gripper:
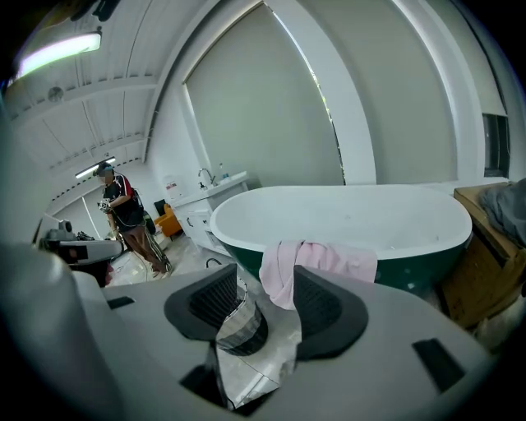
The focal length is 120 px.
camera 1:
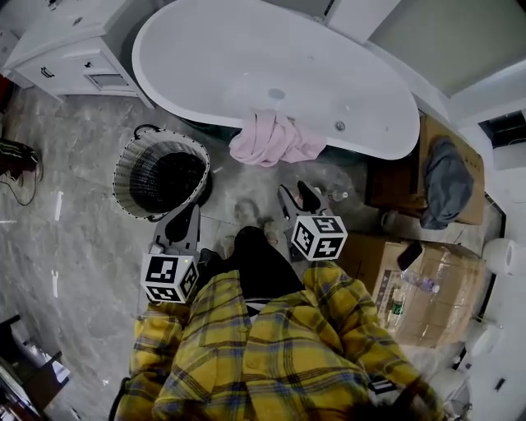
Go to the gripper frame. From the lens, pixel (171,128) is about 1.58 m away.
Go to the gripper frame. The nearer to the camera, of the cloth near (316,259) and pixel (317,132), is the cloth near (316,259).
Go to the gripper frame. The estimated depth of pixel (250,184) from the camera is 1.40 m.
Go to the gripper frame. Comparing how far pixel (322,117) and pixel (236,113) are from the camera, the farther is pixel (236,113).
